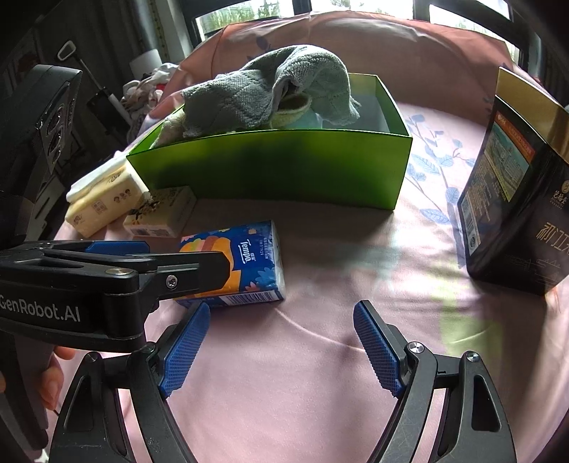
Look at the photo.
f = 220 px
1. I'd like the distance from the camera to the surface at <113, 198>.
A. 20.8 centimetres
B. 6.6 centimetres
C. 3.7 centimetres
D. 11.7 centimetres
A.
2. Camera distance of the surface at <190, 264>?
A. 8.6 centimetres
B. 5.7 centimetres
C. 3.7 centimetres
A.
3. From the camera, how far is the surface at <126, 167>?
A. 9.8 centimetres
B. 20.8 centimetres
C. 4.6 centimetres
B.
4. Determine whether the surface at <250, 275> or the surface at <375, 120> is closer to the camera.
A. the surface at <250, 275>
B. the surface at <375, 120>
A.
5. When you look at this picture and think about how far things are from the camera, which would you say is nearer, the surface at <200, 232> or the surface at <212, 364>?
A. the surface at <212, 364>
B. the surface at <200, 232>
A.
